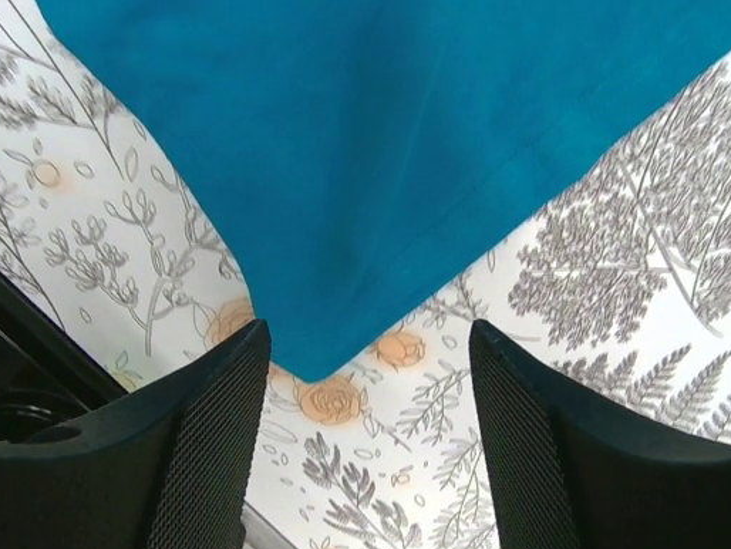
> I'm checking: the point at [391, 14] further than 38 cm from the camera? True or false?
false
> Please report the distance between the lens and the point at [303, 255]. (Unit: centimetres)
20.1 cm
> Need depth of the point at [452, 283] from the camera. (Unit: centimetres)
21.0 cm
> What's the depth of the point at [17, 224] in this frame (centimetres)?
20.3 cm
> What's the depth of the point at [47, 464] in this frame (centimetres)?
5.1 cm
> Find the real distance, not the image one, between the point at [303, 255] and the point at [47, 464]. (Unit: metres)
0.152 m
